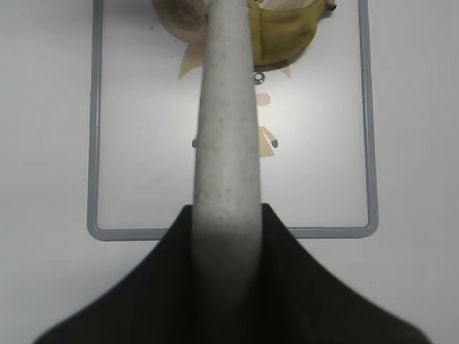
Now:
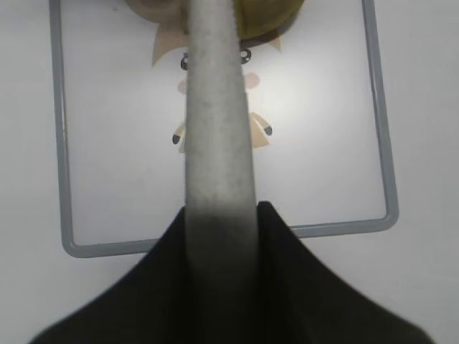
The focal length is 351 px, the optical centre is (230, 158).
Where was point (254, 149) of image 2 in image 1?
[262, 158]
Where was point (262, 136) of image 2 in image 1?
[269, 148]
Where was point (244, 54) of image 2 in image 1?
[259, 76]
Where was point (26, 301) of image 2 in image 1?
[47, 276]
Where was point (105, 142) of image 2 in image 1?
[132, 141]
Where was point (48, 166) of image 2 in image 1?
[79, 158]
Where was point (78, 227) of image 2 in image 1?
[101, 213]
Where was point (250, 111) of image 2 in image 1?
[260, 125]
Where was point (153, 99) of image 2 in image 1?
[177, 107]
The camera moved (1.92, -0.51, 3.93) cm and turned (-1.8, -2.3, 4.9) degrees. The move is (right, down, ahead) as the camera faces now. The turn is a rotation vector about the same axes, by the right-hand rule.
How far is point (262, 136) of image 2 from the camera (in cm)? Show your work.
Match in image 1: (269, 148)
Lens distortion: small
Without the rotation = (269, 148) rotated by (1.8, 2.3, -4.9) degrees = (282, 133)
Parallax in x = 282 - 262 = 20 px
Pixels from centre = 282 - 230 = 52 px
Depth = (focal length * move right - pixels from centre * move ahead) / parallax = (351 * 1.92 - 52 * 3.93) / 20 = (673.92 - 204.36) / 20 = 469.56 / 20 = 23.5 cm
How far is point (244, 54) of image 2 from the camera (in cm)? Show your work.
Match in image 1: (259, 76)
Lens distortion: small
Without the rotation = (259, 76) rotated by (1.8, 2.3, -4.9) degrees = (266, 61)
Parallax in x = 266 - 244 = 22 px
Pixels from centre = 266 - 230 = 36 px
Depth = (focal length * move right - pixels from centre * move ahead) / parallax = (351 * 1.92 - 36 * 3.93) / 22 = (673.92 - 141.48) / 22 = 532.44 / 22 = 24.2 cm
